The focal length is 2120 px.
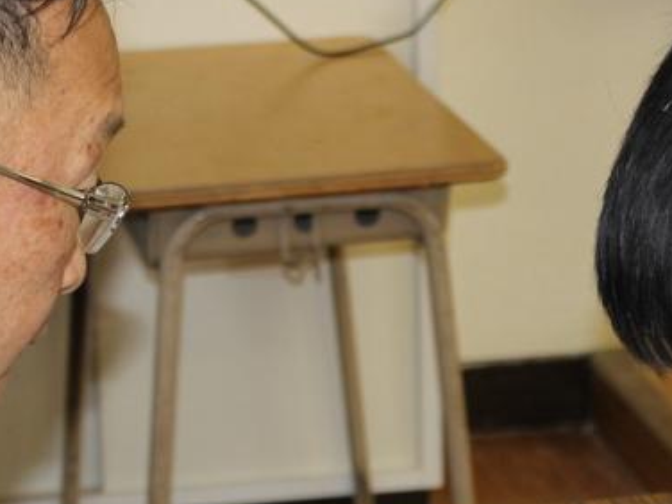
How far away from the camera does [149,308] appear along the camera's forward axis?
10.1ft

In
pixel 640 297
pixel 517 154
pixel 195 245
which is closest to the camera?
pixel 640 297

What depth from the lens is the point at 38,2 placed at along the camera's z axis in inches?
46.8

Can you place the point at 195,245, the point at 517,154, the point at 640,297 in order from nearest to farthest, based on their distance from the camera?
the point at 640,297 < the point at 195,245 < the point at 517,154

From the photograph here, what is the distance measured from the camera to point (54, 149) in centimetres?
121

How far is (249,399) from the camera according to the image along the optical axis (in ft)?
10.4

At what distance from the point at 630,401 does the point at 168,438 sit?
1089 mm

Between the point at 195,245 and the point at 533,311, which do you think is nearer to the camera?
the point at 195,245

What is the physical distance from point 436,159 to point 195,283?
716mm

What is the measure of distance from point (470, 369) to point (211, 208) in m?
1.27

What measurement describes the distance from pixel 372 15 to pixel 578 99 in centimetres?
57

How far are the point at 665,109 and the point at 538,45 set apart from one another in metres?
2.22

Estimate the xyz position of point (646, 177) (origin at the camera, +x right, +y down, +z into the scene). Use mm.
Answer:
(180, -43, 1228)

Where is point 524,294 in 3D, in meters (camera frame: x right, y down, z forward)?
(0.32, 0.07, 3.60)

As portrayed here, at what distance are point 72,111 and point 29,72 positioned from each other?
0.15ft

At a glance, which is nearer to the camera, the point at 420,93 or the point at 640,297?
the point at 640,297

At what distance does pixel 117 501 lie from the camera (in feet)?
10.2

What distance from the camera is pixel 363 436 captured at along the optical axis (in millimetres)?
3152

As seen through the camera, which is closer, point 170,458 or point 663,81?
point 663,81

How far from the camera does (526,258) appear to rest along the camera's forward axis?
141 inches

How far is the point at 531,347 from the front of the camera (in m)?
3.66

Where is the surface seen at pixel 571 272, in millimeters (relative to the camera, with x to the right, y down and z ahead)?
(400, 35, 3602)

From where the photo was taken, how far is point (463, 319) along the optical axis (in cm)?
360
